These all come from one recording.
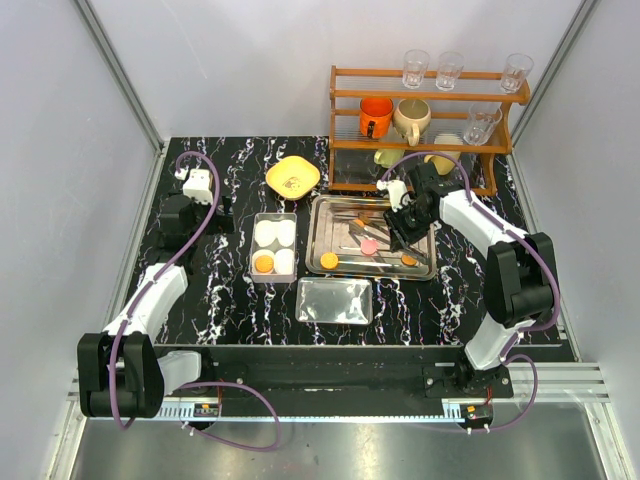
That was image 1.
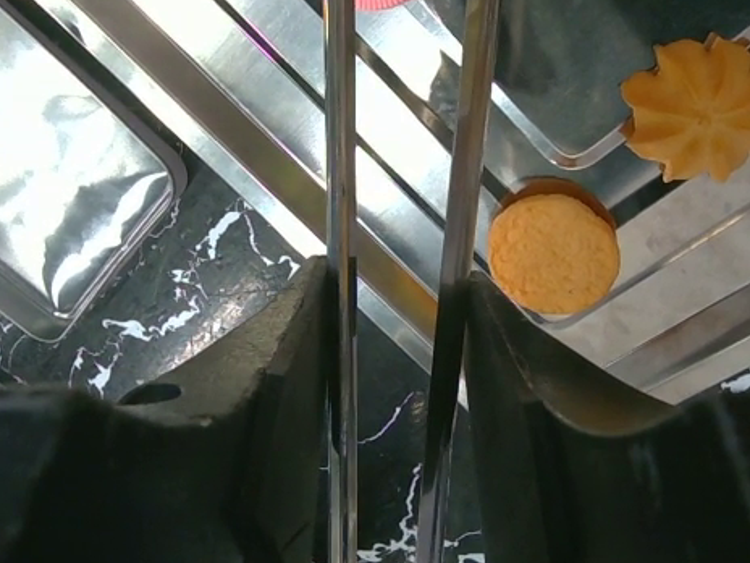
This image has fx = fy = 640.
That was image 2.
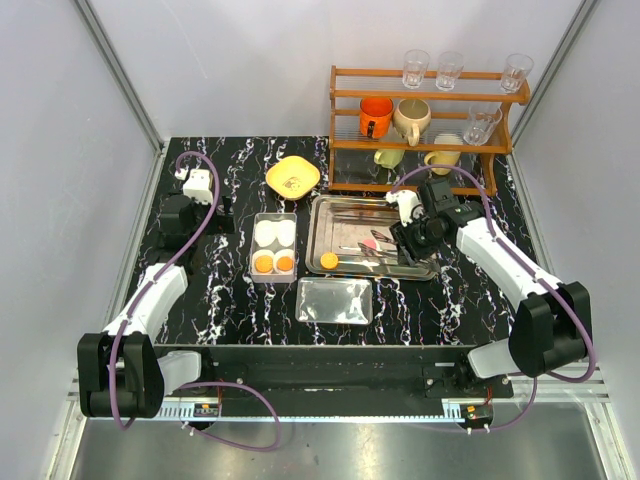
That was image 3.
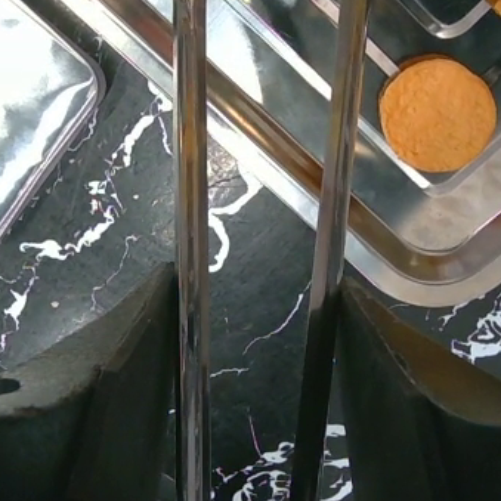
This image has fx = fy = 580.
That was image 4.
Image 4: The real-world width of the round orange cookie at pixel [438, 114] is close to 44 mm.
